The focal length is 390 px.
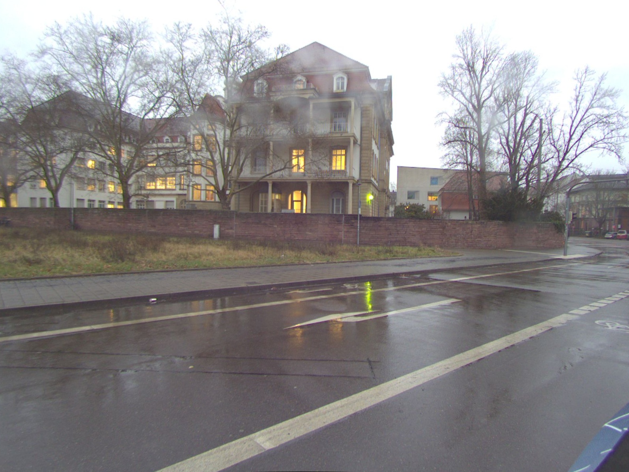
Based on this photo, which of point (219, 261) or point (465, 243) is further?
point (465, 243)

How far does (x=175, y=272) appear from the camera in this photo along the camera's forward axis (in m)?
11.1

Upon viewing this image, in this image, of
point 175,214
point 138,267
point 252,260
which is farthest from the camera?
point 175,214

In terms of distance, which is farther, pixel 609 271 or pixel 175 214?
pixel 175 214

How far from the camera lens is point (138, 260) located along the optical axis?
1220cm

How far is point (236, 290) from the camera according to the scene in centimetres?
951

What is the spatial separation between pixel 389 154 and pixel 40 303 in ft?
207

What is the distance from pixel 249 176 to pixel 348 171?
11894 millimetres

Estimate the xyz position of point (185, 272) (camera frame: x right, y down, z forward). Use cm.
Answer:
(-372, 101, 1118)

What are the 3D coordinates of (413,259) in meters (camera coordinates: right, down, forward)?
(4.63, 1.03, 18.37)

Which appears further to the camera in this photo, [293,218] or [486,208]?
[486,208]

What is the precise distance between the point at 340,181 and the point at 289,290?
34.4 meters

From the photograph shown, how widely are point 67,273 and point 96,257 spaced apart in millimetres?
2346

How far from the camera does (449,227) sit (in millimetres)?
31268

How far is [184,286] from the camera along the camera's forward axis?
9.13 meters

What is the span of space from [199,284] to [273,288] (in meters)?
1.87

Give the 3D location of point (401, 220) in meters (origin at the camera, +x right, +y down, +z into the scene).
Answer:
(6.76, -1.19, 30.64)

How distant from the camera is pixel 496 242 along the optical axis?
32.6m

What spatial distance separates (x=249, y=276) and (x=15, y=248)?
29.5 ft

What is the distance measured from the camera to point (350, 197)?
40348 millimetres

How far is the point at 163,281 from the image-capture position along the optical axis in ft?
31.5

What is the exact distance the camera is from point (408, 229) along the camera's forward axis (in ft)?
101

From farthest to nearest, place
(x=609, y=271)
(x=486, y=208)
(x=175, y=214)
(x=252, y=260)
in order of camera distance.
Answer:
(x=486, y=208) > (x=175, y=214) > (x=609, y=271) > (x=252, y=260)
